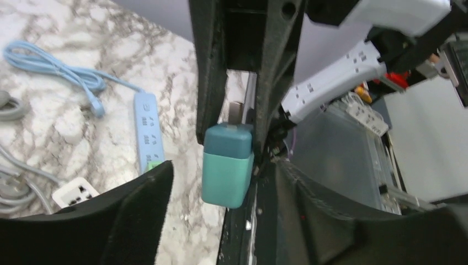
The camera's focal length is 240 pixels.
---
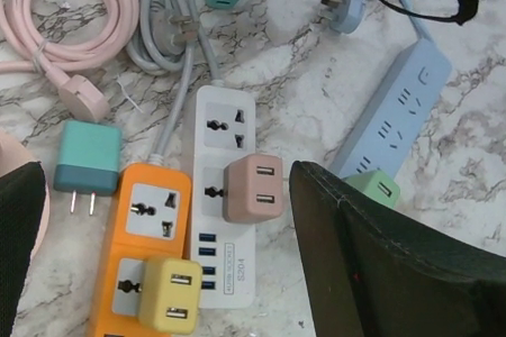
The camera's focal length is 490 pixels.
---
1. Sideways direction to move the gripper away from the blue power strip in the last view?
left
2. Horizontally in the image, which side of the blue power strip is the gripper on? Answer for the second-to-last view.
right
